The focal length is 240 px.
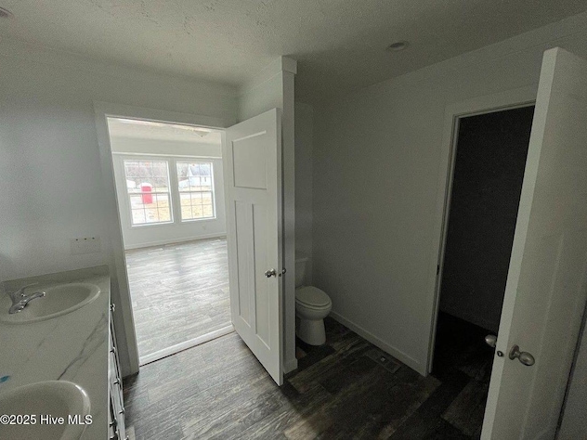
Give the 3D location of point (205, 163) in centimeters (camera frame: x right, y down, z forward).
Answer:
(-224, -143, 625)

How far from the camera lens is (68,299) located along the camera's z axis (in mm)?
1513

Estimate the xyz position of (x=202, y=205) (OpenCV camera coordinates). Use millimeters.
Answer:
(-2354, -374, 6374)

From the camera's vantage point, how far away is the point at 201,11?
1.09 m

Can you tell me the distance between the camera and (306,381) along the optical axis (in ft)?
6.27

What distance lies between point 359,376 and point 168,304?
2399 mm

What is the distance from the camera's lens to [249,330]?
7.21ft

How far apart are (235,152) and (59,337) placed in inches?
60.3

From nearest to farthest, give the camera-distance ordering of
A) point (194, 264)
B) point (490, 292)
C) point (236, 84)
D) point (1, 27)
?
point (1, 27)
point (236, 84)
point (490, 292)
point (194, 264)

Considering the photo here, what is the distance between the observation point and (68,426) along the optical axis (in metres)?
0.66

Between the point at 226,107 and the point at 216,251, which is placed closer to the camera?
the point at 226,107

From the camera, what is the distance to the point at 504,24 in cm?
120

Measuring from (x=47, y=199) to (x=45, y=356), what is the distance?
42.3 inches

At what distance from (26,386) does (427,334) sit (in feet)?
7.22

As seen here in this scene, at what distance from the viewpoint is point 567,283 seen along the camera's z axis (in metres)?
1.04

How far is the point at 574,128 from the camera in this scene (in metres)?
0.83

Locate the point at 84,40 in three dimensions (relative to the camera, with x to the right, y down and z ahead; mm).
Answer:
(-1137, -976, 1333)

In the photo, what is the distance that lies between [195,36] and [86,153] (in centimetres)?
106

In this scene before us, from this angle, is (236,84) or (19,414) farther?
(236,84)

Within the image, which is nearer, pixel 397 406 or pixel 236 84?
pixel 397 406

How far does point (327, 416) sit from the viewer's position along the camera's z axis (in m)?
1.62

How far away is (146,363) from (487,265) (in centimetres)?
333

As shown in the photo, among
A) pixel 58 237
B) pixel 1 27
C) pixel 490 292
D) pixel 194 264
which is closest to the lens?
pixel 1 27
